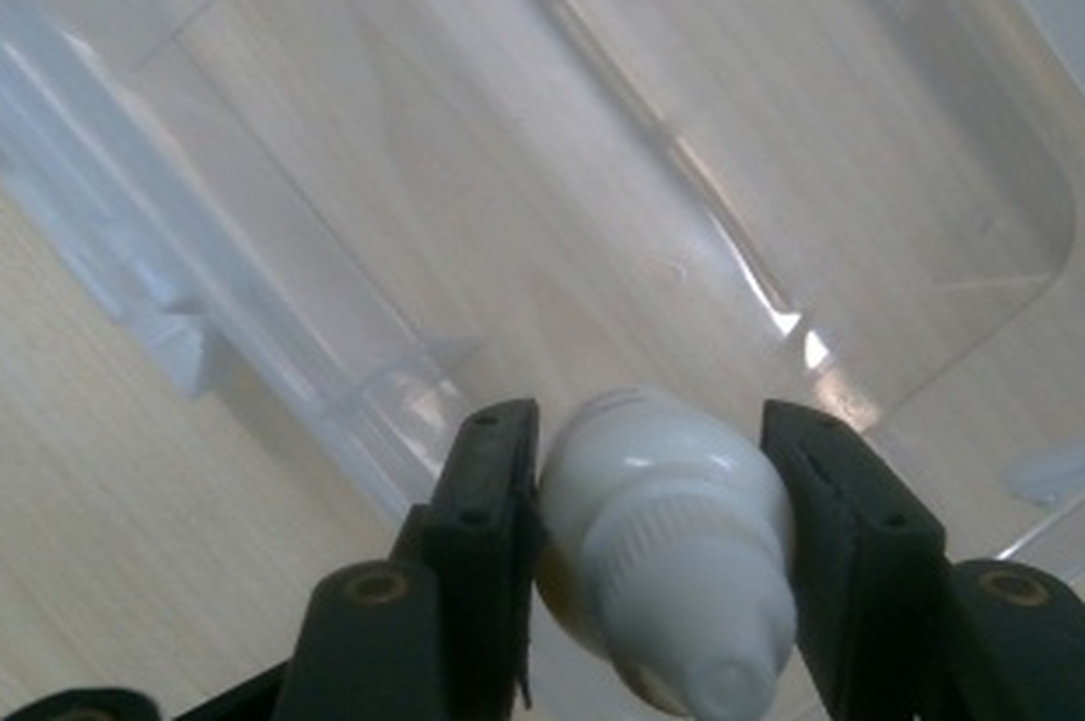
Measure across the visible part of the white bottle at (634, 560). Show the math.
Actual span ≈ 2.7 cm
Edges: (544, 560), (789, 560)
Apparent span = 789 - 544 = 245 px
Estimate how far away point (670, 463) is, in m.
0.09
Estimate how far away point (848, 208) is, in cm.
22.2
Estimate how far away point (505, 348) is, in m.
0.23
